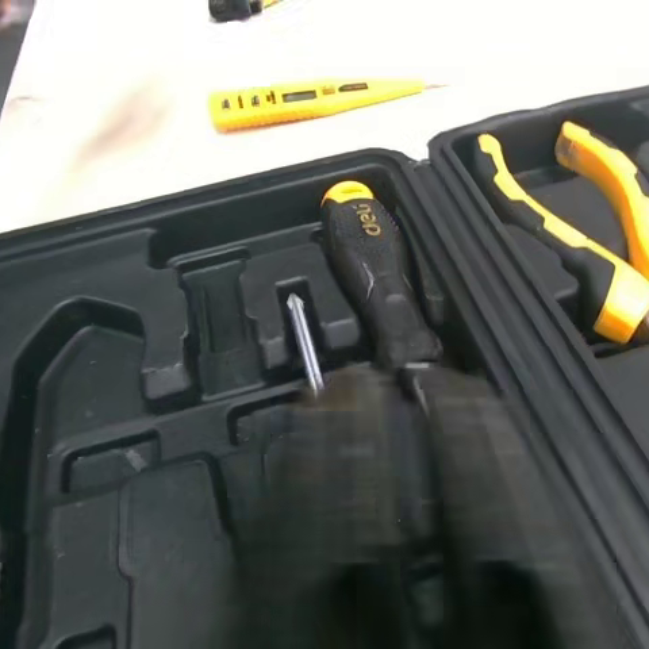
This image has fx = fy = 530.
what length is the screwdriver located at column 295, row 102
Maybe 109 mm.
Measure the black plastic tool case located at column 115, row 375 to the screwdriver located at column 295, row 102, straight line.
~165 mm
